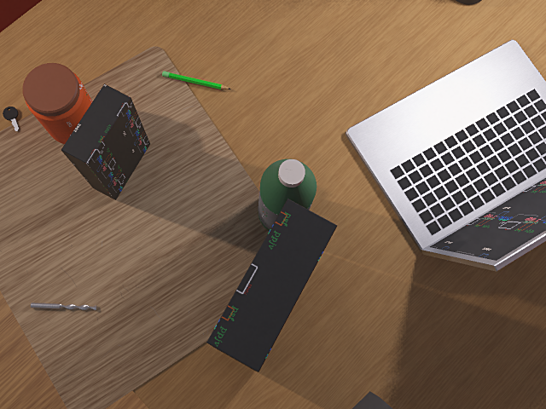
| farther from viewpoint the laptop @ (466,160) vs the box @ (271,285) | laptop |
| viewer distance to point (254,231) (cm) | 90.1 |
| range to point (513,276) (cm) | 90.3 |
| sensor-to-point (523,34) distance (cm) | 100.1 |
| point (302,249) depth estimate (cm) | 68.4 |
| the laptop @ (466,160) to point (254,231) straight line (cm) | 32.6 |
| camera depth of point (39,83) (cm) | 81.4 |
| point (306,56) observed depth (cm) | 97.5 |
